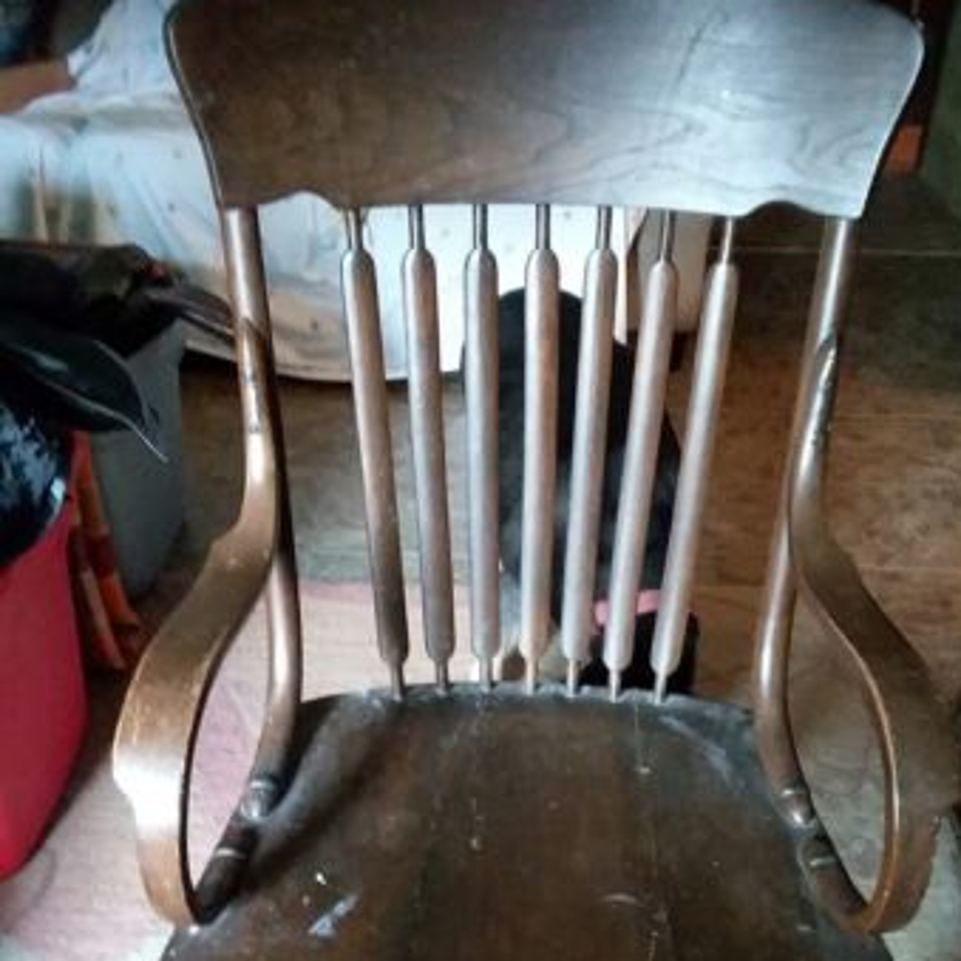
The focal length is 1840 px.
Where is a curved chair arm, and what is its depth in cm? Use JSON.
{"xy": [880, 690], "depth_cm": 121.9}
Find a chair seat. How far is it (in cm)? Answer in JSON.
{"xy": [528, 919], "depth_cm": 130.2}
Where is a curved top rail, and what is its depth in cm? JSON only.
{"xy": [542, 86], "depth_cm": 132.2}
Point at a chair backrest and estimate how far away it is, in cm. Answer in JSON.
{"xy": [534, 143], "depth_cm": 134.1}
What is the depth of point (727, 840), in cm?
137.1
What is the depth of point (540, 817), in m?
1.393
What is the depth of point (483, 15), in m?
1.300
